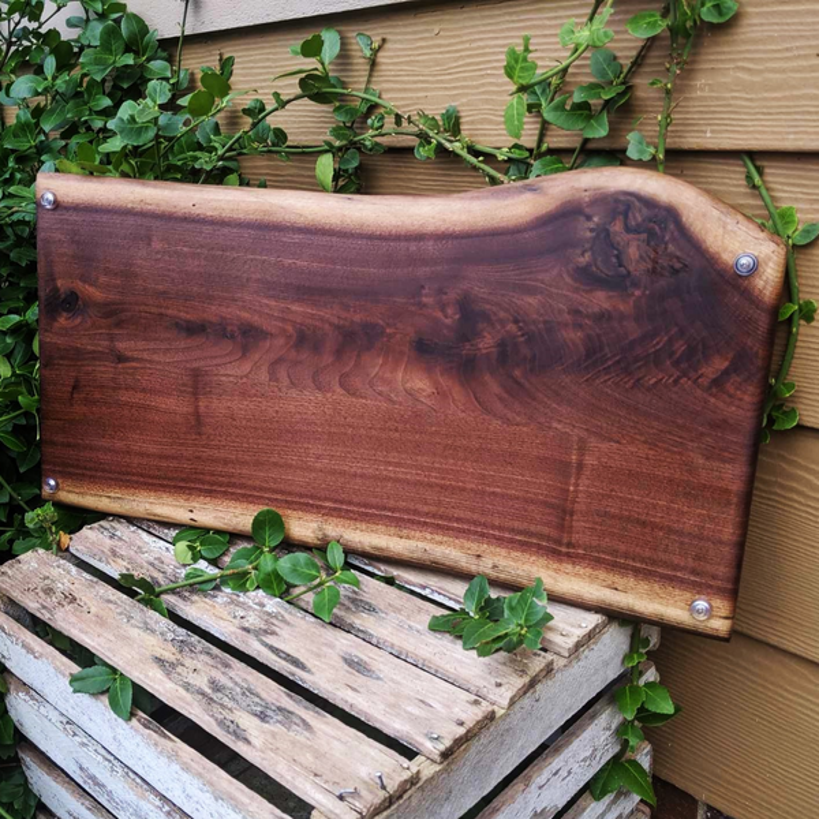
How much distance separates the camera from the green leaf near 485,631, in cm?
The green leaf near 485,631 lies at roughly 78.8 cm from the camera.
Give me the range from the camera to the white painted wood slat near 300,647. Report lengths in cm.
The z-distance from the camera to the white painted wood slat near 300,647 is 81.1 cm.
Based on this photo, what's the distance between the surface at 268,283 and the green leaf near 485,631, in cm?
Measured in 3D, the distance from the surface at 268,283 to the green leaf near 485,631 is 30.4 cm.
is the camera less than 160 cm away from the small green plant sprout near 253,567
yes
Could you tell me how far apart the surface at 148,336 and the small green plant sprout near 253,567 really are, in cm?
Straight-line distance, the surface at 148,336 to the small green plant sprout near 253,567: 20.4 cm.
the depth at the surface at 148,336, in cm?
By my estimate, the surface at 148,336 is 95.7 cm from the camera.
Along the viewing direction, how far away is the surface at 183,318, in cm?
The z-distance from the camera to the surface at 183,318 is 94.4 cm.
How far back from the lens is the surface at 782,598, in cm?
From the viewpoint of this photo, the surface at 782,598 is 92.4 cm away.
